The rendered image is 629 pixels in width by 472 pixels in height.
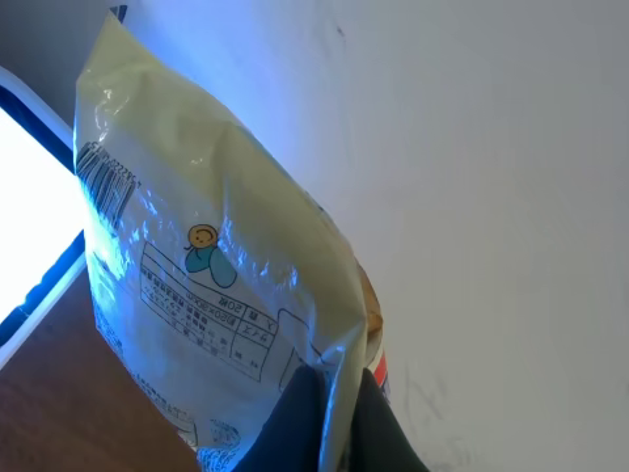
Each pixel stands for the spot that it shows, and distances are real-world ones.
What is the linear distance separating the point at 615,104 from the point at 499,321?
133mm

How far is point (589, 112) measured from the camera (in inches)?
6.59

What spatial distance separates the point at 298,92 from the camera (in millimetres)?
179

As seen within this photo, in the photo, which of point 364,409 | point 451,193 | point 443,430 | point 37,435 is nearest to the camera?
point 364,409

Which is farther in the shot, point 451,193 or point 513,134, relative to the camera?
point 451,193

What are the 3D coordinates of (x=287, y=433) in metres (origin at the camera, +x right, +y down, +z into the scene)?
(-0.004, 0.030, 0.065)

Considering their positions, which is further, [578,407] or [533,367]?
[578,407]

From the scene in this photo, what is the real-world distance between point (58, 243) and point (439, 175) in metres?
0.166

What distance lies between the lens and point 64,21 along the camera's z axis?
179mm

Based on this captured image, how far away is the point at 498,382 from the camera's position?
286 mm

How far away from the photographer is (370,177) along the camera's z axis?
7.80 inches

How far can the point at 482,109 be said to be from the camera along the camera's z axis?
16.8 centimetres

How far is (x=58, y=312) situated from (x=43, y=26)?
0.537 ft

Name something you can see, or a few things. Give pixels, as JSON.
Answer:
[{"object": "snack bag", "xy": [218, 262]}]

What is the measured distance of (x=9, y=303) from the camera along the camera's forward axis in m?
0.168

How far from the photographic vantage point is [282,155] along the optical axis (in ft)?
0.662

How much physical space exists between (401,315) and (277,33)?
172mm

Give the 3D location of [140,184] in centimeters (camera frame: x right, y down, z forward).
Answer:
(-4.6, -1.4, 11.5)
